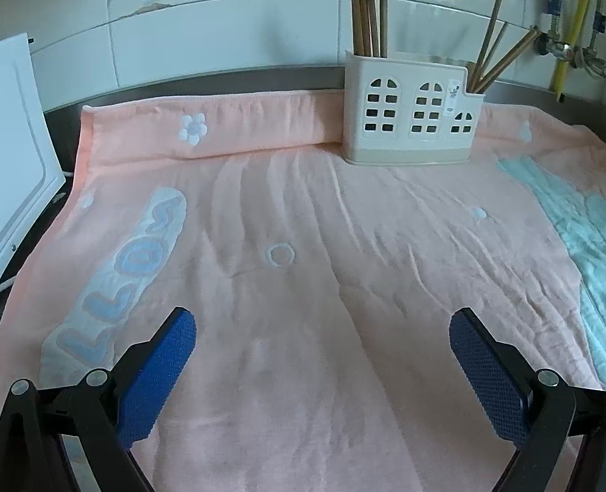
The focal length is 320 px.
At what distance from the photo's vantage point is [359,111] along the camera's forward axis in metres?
0.352

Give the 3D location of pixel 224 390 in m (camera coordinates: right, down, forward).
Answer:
(-0.052, 0.094, 0.186)

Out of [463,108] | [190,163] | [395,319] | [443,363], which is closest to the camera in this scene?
[443,363]

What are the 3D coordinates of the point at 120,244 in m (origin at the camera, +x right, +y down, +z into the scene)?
(-0.190, 0.001, 0.292)

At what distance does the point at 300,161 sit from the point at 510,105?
0.382m

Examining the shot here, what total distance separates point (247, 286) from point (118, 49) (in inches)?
15.24

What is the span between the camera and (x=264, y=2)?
323 millimetres

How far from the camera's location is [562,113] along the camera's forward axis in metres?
0.429

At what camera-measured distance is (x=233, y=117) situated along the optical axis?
393 mm

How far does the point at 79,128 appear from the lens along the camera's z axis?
1.233 ft

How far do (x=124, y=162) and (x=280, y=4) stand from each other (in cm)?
30.8

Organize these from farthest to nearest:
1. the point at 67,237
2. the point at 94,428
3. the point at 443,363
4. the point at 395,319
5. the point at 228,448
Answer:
the point at 67,237 → the point at 395,319 → the point at 443,363 → the point at 228,448 → the point at 94,428

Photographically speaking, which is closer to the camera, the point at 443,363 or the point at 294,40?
the point at 443,363

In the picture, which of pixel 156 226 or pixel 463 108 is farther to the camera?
pixel 463 108

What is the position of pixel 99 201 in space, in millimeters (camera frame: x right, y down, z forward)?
(-268, -53, 350)

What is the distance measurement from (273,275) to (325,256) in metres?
0.049

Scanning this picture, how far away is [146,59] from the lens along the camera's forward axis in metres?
0.351

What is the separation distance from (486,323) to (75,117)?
0.579 meters

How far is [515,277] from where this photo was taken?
0.244 metres

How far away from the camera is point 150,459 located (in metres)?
0.145

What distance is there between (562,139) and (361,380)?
59.4 centimetres

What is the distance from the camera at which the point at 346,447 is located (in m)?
0.157

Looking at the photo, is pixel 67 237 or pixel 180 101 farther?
pixel 180 101
